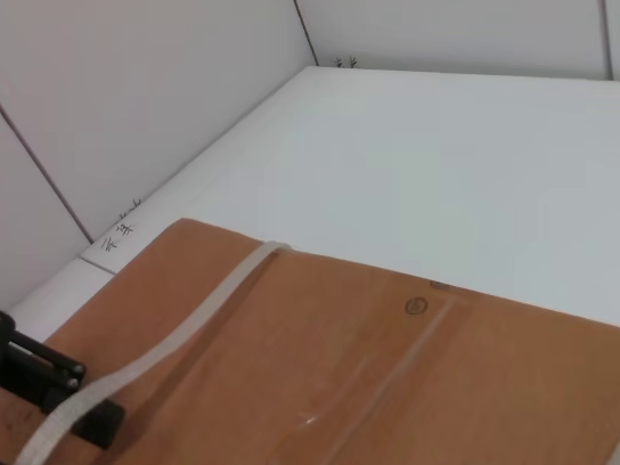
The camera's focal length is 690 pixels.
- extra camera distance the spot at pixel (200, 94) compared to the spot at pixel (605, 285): 367 millimetres.
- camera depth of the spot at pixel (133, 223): 767 millimetres.
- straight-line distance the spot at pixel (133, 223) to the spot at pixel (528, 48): 461 millimetres.
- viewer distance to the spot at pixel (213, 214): 720 millimetres.
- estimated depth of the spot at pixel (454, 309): 423 millimetres.
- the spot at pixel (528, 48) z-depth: 718 millimetres.
